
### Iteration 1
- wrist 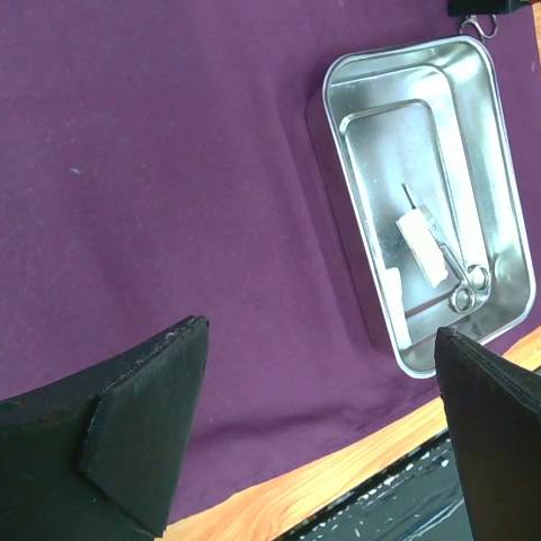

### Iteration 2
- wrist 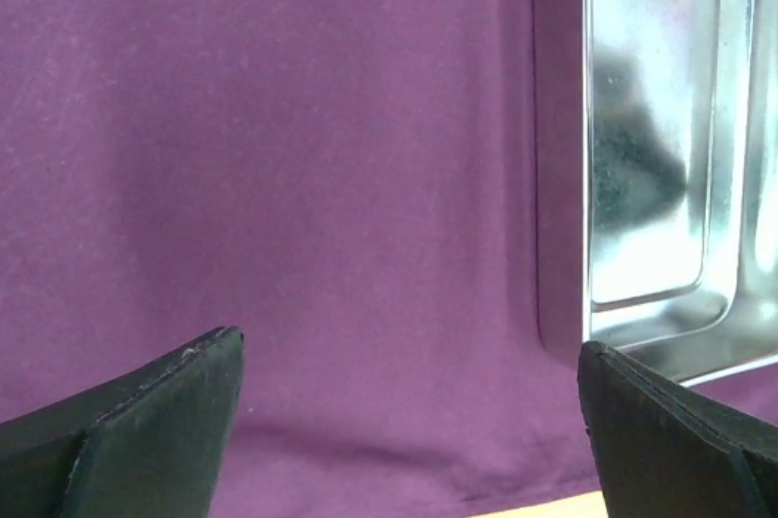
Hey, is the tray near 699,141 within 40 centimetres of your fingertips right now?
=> yes
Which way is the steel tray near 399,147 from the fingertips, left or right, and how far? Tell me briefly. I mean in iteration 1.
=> 6.0 centimetres right, roughly.
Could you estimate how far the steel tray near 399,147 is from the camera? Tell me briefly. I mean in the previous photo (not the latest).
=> It's roughly 36.4 centimetres from the lens.
